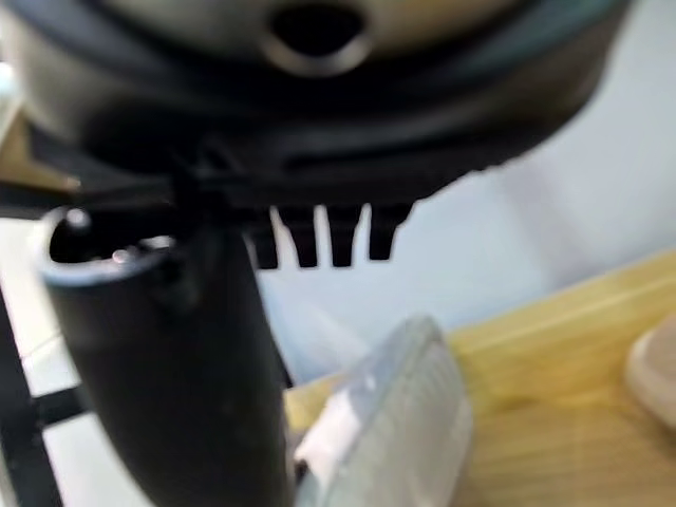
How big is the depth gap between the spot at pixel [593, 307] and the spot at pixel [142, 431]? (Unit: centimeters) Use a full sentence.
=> The additional distance from the camera to the spot at pixel [593, 307], beyond the spot at pixel [142, 431], is 17.7 centimetres.
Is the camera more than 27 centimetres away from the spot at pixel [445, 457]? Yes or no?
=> no
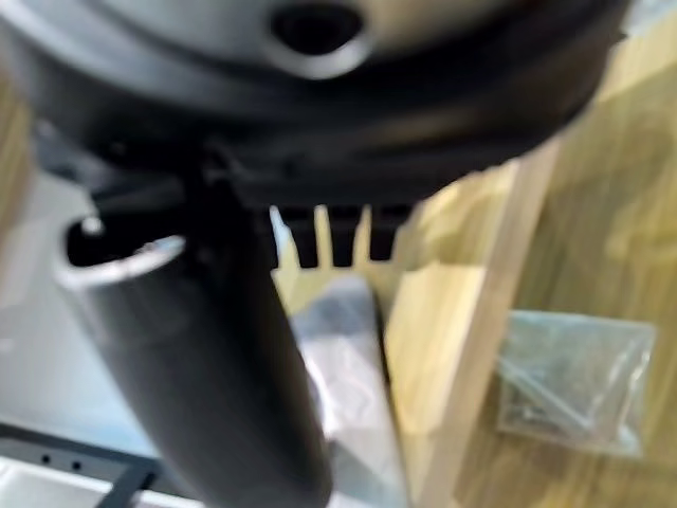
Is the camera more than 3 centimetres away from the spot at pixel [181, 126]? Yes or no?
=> yes
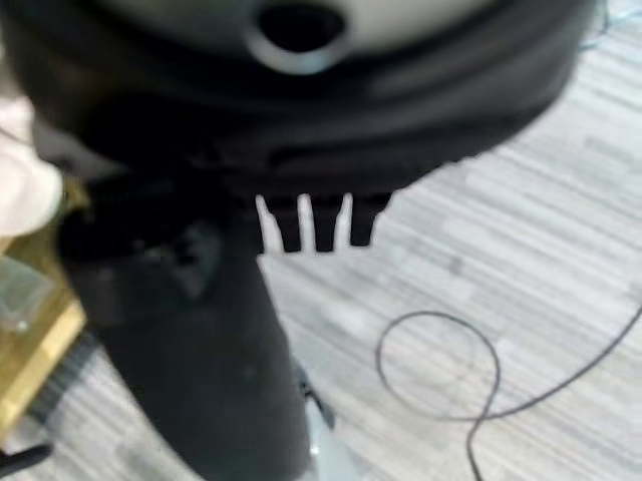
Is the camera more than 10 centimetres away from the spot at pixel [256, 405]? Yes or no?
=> no
